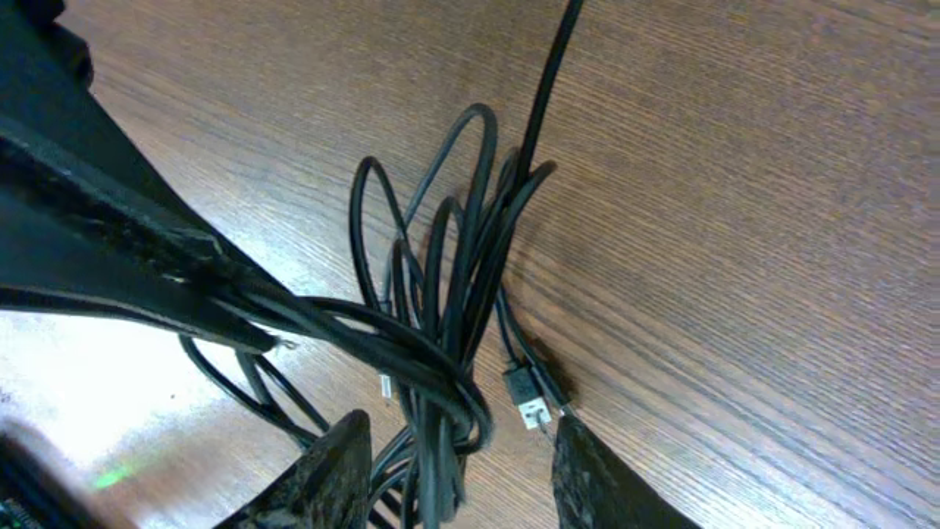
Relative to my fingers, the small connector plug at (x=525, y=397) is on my right.
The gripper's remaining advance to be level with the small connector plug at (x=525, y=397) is 10.9 cm.
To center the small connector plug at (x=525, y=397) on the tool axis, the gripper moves 2.8 cm right and 8.2 cm down.
